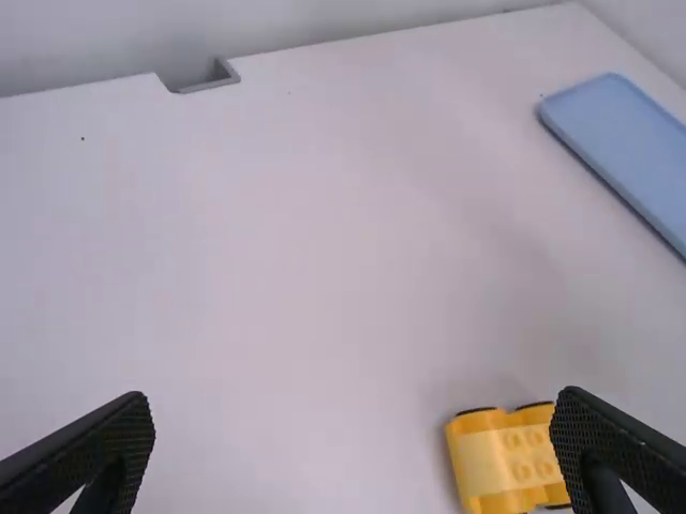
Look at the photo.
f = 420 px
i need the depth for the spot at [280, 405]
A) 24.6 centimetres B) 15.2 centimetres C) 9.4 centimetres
A
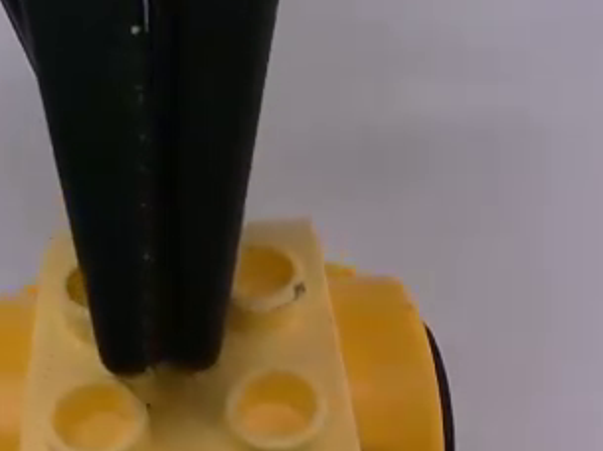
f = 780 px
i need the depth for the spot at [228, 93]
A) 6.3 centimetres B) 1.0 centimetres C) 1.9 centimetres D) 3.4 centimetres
A
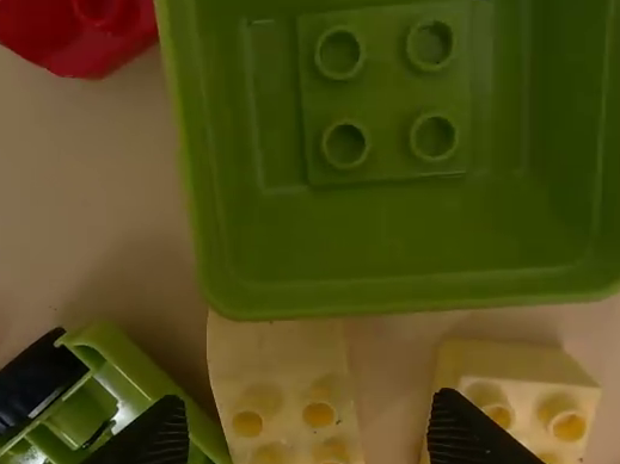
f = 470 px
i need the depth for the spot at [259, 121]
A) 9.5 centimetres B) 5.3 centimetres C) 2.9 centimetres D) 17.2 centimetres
A
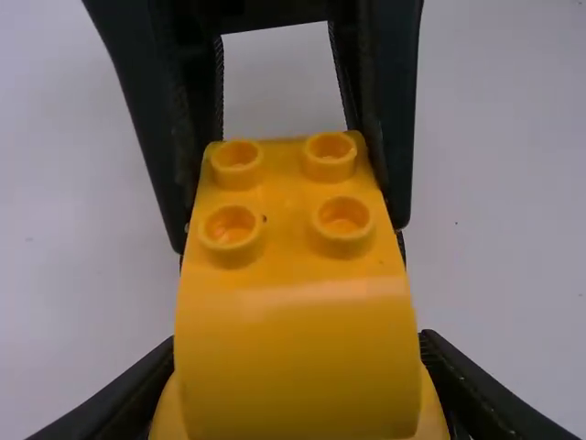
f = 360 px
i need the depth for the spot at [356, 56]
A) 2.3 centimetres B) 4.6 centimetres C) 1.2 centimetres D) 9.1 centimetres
D
